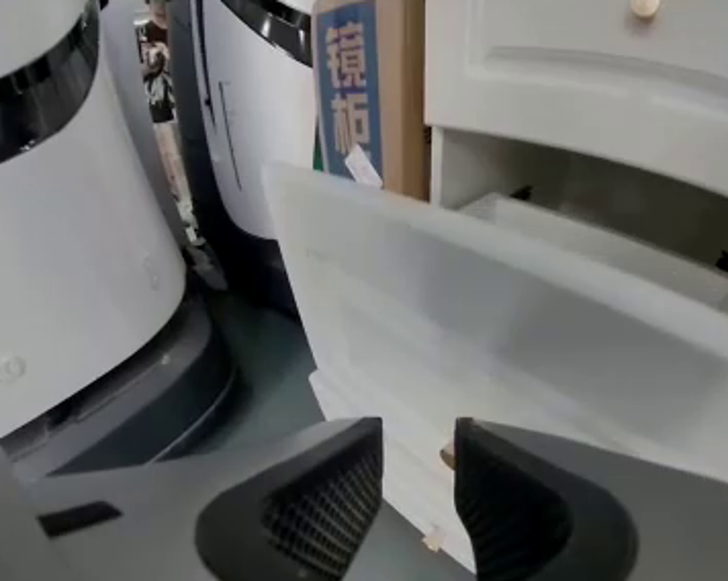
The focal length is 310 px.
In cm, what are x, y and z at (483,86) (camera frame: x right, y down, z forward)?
(9.7, -17.4, 22.0)

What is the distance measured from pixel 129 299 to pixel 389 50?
1.630 feet

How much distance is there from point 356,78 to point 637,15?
0.278 m

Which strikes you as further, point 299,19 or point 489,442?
point 299,19

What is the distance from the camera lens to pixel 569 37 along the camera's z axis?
0.149 metres

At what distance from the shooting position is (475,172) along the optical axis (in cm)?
31.7

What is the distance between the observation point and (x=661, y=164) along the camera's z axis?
0.142 m

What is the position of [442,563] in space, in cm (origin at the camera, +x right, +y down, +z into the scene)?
(10.4, 42.7, 38.6)

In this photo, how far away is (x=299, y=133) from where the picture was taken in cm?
54.8

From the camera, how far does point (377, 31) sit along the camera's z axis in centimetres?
25.8

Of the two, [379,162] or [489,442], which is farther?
[379,162]

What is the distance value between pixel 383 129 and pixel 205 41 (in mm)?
551

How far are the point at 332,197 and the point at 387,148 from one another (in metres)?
0.205

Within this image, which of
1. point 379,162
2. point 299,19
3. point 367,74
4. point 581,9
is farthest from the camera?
point 299,19

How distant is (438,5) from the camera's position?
20.8 centimetres

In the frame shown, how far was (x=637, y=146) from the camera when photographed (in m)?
0.150

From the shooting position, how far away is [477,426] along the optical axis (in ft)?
0.299
